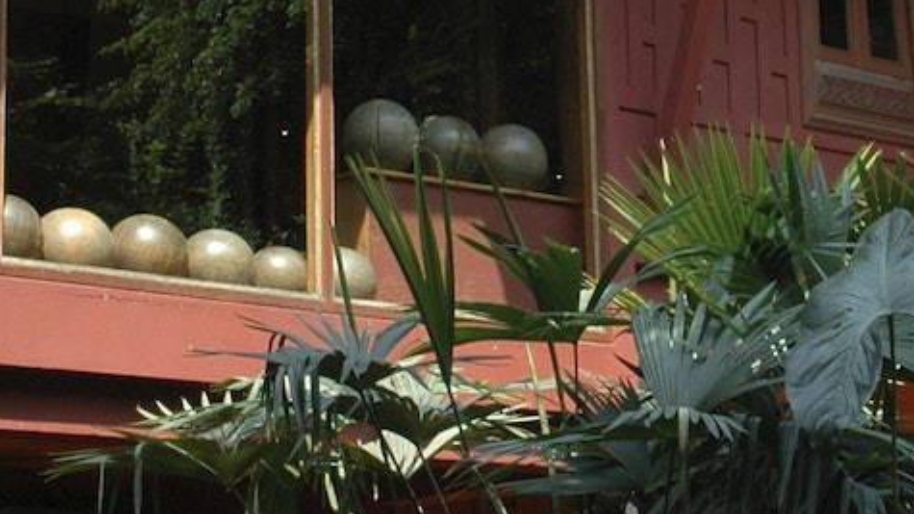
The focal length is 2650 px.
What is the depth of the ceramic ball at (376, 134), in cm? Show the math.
Edges: (341, 134), (419, 134)
True size ≈ 30.5 cm
Apparent size = 419 - 341 = 78 px
Depth = focal length × true size / apparent size = 2650 × 30.5 / 78 = 1036.2 cm
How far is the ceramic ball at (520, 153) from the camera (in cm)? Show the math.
Edges: (481, 157), (549, 157)
True size ≈ 27.9 cm
Apparent size = 549 - 481 = 68 px
Depth = focal length × true size / apparent size = 2650 × 27.9 / 68 = 1087.3 cm
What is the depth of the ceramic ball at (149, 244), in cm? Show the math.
Edges: (111, 244), (188, 244)
True size ≈ 27.6 cm
Apparent size = 188 - 111 = 77 px
Depth = focal length × true size / apparent size = 2650 × 27.6 / 77 = 949.9 cm
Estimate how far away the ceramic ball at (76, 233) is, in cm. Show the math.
Edges: (39, 237), (113, 237)
True size ≈ 26.0 cm
Apparent size = 113 - 39 = 74 px
Depth = focal length × true size / apparent size = 2650 × 26.0 / 74 = 931.1 cm
